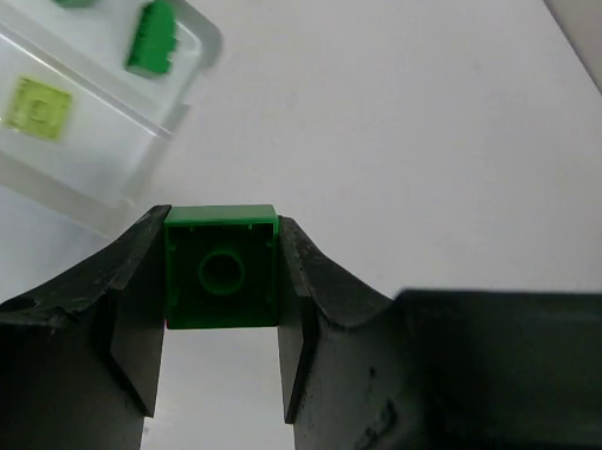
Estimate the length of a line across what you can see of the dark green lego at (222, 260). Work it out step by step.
Real span ≈ 3.4 cm
Endpoints: (221, 205), (224, 326)
Apparent span = √((224 - 221)² + (326 - 205)²) = 121 px
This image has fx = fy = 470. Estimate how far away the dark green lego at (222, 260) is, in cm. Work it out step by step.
Depth = focal length × real span / apparent span = 470 × 3.4 / 121 = 13.2 cm
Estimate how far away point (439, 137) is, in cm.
50.7
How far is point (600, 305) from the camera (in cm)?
3.3
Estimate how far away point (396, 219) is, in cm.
48.7
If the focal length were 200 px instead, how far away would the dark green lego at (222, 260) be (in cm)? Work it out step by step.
Depth = focal length × real span / apparent span = 200 × 3.4 / 121 = 5.6 cm
